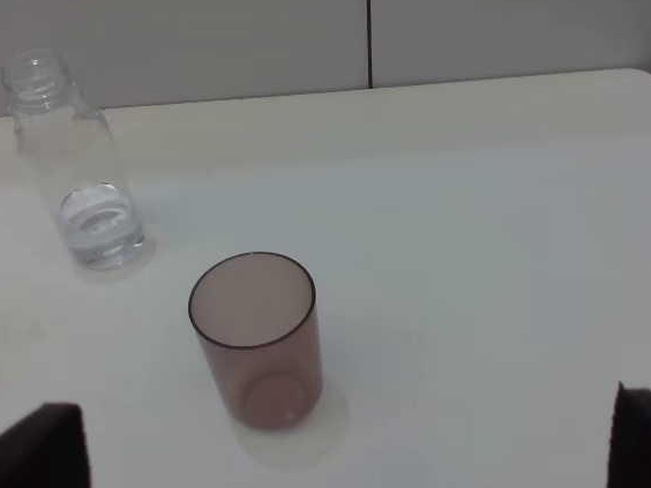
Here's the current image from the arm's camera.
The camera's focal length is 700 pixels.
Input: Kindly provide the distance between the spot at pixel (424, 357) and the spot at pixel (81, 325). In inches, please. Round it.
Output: 10in
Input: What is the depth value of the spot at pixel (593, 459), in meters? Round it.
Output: 0.41m
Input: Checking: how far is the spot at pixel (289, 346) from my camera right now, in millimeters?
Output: 366mm
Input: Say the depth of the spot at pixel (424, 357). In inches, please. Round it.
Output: 18in
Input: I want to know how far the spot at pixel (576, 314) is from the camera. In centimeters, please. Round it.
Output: 48cm
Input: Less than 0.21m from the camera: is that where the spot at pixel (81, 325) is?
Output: no
